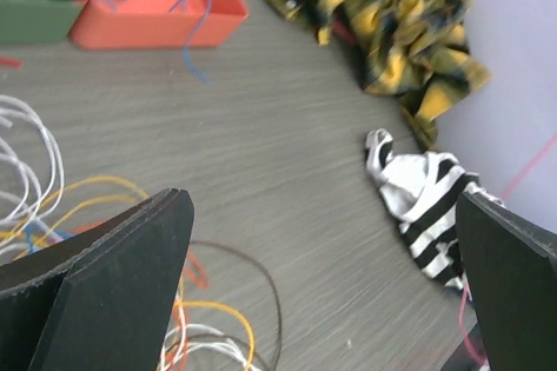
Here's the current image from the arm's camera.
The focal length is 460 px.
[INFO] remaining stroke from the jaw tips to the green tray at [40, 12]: 0.235 m.
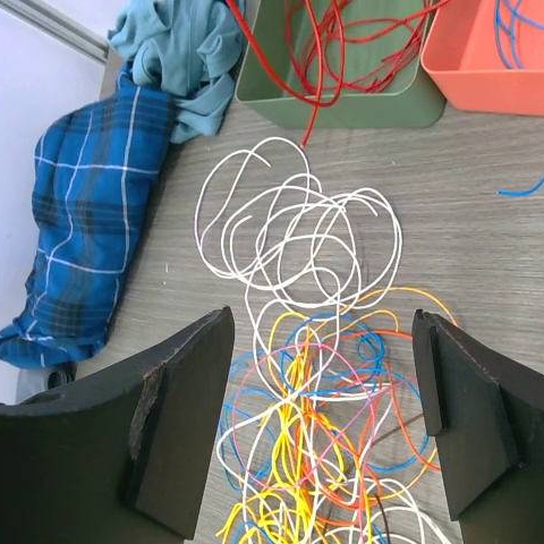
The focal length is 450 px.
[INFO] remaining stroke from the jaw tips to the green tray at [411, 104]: 0.219 m.
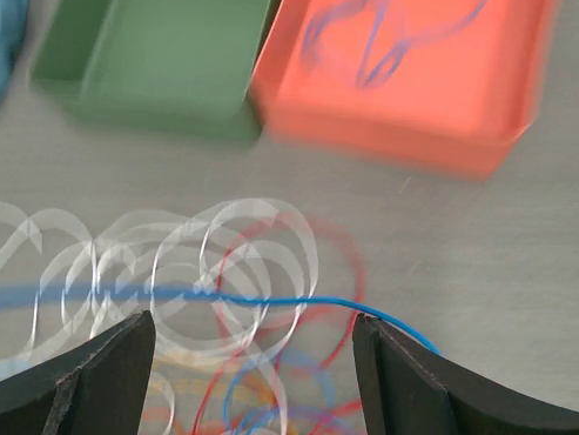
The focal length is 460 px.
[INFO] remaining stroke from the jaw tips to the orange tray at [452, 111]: 0.238 m.
